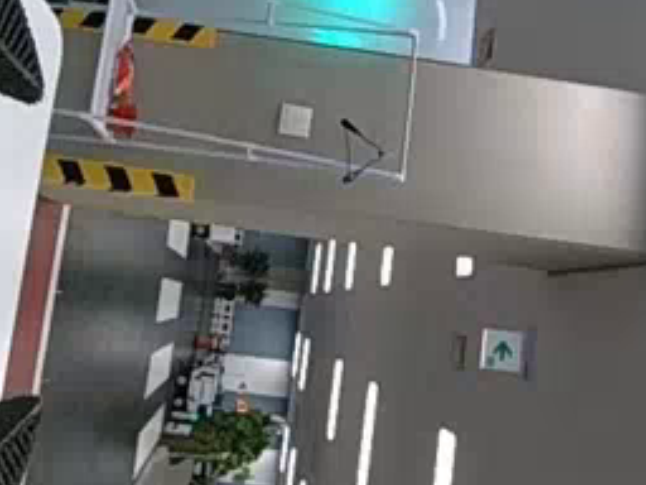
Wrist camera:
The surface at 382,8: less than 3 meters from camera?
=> Yes.
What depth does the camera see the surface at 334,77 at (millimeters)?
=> 2250
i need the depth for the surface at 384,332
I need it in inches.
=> 251.9
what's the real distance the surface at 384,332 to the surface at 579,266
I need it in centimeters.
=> 379.3
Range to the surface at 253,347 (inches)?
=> 440.8
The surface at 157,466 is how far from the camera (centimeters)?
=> 737.8
